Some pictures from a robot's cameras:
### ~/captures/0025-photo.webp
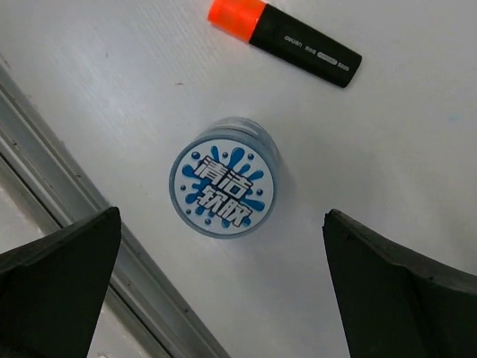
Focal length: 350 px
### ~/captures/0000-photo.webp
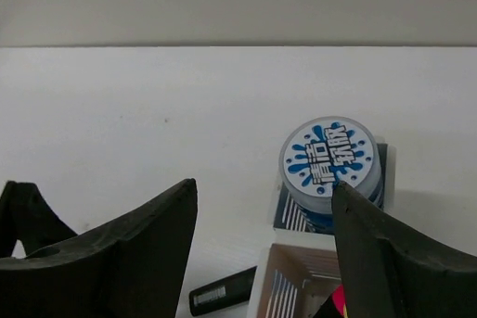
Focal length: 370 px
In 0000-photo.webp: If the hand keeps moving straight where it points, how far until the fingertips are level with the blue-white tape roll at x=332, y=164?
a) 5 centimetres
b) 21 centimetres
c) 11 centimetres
a)
